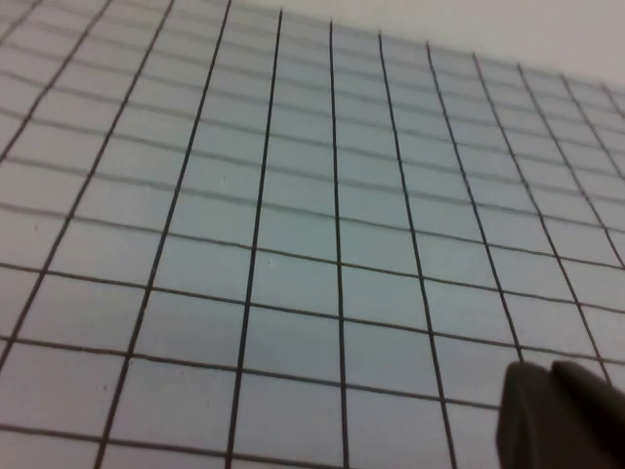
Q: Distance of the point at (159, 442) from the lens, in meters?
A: About 0.241 metres.
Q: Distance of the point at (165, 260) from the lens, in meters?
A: About 0.310 metres.
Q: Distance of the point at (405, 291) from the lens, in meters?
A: About 0.336 metres.
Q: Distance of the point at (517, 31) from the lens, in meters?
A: About 0.584 metres.
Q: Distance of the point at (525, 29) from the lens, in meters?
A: About 0.582 metres.
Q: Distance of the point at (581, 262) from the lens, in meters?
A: About 0.398 metres.
